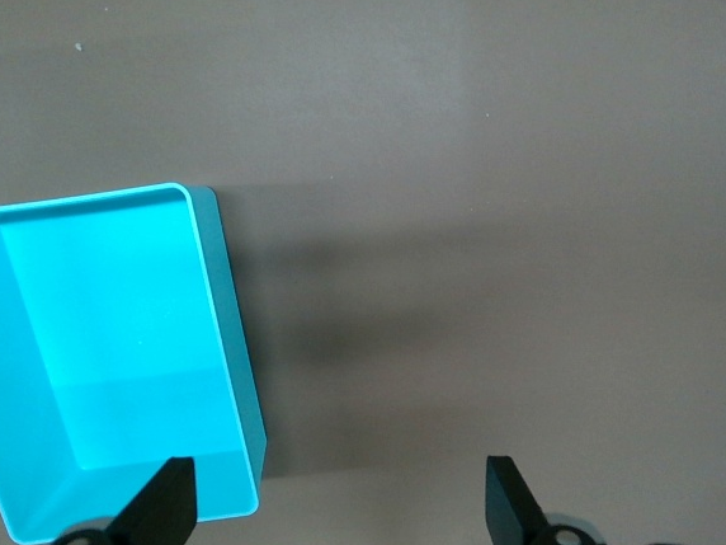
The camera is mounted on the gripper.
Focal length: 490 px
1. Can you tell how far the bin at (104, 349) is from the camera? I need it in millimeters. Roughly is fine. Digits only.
540
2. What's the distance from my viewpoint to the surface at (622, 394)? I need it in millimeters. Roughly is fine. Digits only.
560
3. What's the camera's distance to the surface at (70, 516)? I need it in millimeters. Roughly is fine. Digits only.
510
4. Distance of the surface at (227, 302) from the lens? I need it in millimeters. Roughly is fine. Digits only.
483
